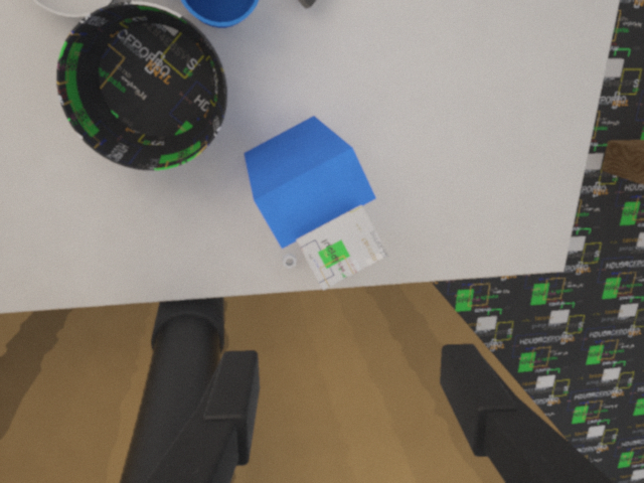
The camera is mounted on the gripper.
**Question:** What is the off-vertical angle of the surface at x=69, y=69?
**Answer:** about 3°

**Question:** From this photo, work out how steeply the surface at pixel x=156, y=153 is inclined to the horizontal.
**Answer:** about 82°

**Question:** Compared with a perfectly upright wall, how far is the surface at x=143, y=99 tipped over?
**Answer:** about 90°

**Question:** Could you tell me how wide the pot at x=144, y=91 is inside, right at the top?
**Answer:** about 14cm

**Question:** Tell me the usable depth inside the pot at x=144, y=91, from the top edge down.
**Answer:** about 9cm

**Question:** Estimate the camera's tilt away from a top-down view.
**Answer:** about 24°

